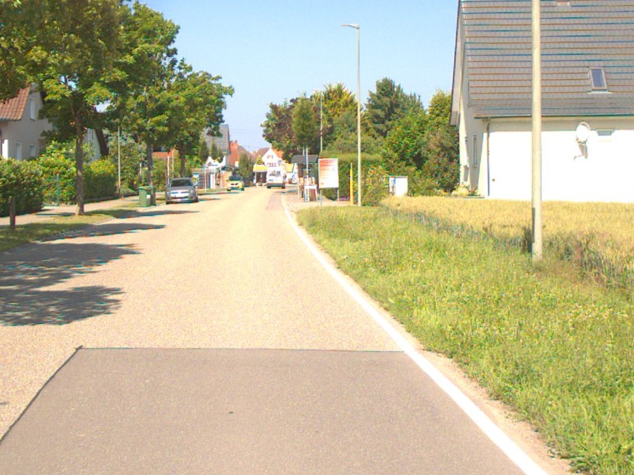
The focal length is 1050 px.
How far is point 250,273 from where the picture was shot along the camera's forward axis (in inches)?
644

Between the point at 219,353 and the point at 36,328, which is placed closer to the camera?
the point at 219,353

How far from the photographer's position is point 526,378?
292 inches

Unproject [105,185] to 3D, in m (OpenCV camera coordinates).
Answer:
(-14.04, -3.25, 69.11)

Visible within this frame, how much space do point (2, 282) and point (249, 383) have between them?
28.9 feet

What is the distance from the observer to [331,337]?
10043mm

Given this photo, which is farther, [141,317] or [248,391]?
[141,317]

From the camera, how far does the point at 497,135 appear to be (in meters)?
48.1

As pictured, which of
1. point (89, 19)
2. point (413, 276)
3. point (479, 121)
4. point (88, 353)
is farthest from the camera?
point (479, 121)

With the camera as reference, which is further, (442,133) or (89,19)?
(442,133)

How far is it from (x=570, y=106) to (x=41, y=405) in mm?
43612

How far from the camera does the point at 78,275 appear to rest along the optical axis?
1604cm

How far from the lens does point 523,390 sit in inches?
284

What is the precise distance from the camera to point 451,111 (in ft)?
181

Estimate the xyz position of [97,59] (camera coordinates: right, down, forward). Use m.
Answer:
(-5.73, -4.42, 26.91)

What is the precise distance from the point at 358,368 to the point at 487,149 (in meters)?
40.6

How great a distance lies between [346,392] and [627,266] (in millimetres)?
6821

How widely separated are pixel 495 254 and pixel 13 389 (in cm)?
1179

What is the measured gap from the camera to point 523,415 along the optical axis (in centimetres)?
697

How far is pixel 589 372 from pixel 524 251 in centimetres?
1171

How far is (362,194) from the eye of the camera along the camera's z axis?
51.8m

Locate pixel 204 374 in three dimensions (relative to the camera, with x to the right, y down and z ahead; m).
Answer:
(-0.86, 1.00, 8.07)

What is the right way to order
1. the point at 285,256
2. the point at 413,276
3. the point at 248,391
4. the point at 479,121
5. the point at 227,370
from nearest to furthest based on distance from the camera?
the point at 248,391
the point at 227,370
the point at 413,276
the point at 285,256
the point at 479,121
